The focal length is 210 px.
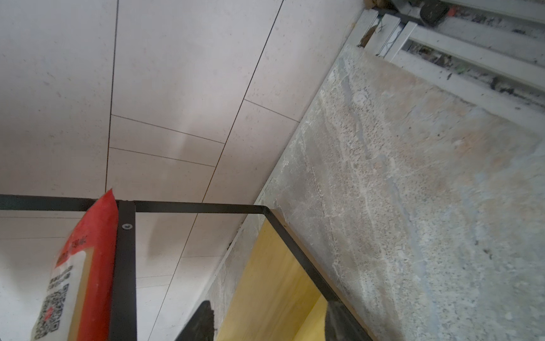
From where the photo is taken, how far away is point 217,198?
1.109 feet

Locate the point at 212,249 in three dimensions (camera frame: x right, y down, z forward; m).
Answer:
(-0.121, 0.150, 0.418)

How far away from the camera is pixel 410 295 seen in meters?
0.149

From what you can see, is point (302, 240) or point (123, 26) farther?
point (302, 240)

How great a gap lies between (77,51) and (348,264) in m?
0.287

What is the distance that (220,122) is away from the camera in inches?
10.39

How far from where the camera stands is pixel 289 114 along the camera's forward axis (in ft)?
0.940

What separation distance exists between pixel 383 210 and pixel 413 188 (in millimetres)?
28

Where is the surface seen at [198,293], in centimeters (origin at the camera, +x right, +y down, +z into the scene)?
(-18.2, 28.2, 50.2)

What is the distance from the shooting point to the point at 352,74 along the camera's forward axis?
222mm

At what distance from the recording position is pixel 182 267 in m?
0.416

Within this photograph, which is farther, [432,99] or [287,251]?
[287,251]

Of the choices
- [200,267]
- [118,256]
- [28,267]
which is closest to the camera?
[118,256]

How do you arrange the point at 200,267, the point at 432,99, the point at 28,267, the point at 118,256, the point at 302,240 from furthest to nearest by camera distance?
the point at 200,267
the point at 28,267
the point at 302,240
the point at 432,99
the point at 118,256

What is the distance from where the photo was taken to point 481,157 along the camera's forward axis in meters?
0.133

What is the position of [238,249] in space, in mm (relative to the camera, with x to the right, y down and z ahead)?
(-65, 140, 389)

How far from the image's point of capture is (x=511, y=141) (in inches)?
4.86

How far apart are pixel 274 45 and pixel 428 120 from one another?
15.9 cm

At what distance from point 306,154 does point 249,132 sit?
80 millimetres

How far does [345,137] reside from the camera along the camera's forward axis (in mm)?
218

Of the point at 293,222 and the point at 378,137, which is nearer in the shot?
the point at 378,137

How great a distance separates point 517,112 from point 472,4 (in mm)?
98

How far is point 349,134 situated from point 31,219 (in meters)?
0.377
